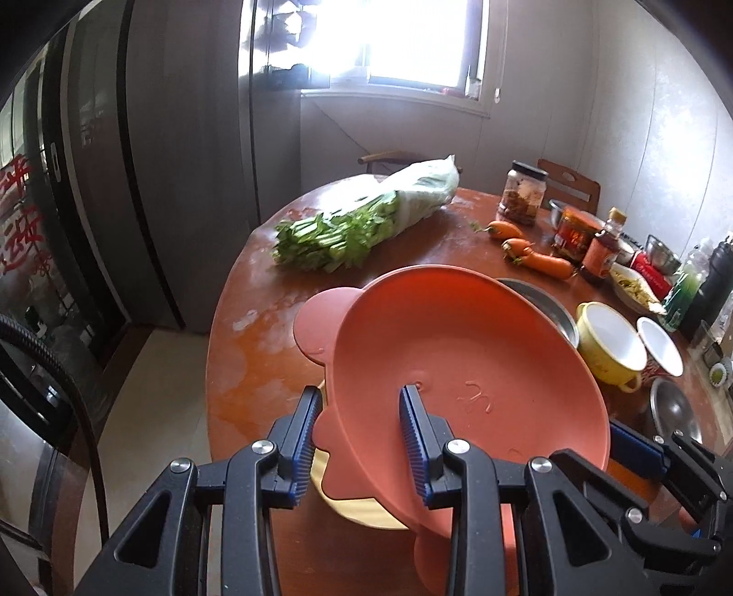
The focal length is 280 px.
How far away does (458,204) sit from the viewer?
0.588 metres

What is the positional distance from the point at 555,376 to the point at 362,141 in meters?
1.384

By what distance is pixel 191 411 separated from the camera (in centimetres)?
92.7

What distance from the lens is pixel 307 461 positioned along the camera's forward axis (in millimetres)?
86

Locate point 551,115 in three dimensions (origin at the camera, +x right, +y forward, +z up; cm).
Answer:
(99.0, 93.3, 108.3)

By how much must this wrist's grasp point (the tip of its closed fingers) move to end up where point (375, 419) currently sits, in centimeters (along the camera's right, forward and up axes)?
(0.5, -1.9, -0.6)

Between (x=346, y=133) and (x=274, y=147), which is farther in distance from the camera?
(x=346, y=133)

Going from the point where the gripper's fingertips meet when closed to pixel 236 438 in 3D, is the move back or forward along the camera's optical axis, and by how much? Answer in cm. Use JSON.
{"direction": "forward", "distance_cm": 5.2}

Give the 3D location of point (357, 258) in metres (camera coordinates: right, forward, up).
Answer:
(-0.007, 0.316, 0.071)

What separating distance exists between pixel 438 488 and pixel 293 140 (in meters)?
1.345

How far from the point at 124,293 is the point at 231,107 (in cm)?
110.0

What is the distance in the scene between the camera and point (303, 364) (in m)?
0.240

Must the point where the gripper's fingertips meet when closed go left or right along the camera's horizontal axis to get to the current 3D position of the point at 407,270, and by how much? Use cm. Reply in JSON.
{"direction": "right", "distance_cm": 2.4}

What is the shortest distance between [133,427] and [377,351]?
49.62 inches

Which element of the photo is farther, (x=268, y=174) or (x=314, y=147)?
(x=314, y=147)

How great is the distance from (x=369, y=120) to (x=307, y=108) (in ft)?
0.986

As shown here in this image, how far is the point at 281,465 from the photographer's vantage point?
74mm

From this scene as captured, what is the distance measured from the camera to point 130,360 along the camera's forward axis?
3.405ft

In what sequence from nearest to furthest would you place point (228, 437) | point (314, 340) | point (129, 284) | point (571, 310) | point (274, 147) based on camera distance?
1. point (314, 340)
2. point (228, 437)
3. point (571, 310)
4. point (274, 147)
5. point (129, 284)

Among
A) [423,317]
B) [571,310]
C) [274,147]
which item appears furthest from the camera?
[274,147]

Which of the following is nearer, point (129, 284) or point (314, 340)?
point (314, 340)

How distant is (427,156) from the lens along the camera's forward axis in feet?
3.966

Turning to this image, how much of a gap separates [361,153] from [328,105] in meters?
0.305

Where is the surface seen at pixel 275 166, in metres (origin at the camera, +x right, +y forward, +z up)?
(-0.334, 0.912, 0.584)

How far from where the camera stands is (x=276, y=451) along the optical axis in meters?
0.077

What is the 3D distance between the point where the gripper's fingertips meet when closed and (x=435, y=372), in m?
0.038

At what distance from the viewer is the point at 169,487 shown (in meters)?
0.054
